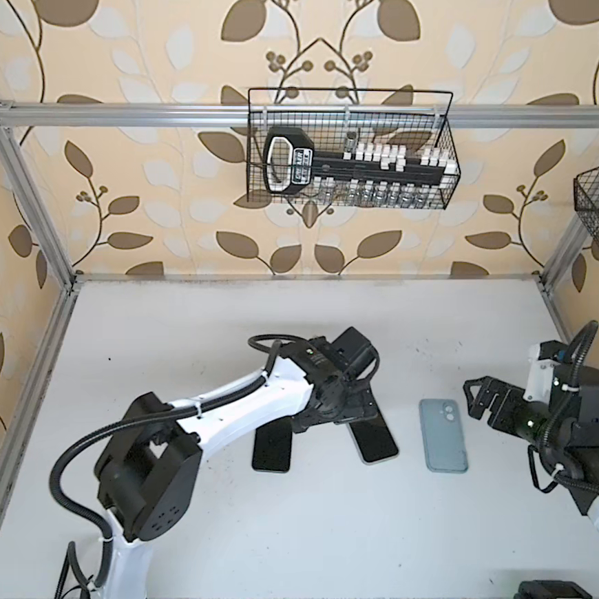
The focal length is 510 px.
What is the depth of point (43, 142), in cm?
100.0
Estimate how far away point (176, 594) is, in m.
0.82
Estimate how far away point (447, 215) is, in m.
1.14
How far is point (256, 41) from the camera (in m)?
0.85
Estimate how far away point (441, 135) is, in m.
0.94
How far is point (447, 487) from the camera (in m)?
0.92
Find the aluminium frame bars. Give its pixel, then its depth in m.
(7, 118), 0.942 m
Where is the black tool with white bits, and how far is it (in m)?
(291, 162), 0.848 m
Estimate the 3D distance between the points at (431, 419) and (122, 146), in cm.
80.7
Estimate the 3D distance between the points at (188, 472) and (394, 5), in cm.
77.9
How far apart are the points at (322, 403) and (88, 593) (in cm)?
38.8
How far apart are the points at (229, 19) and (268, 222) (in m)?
0.41
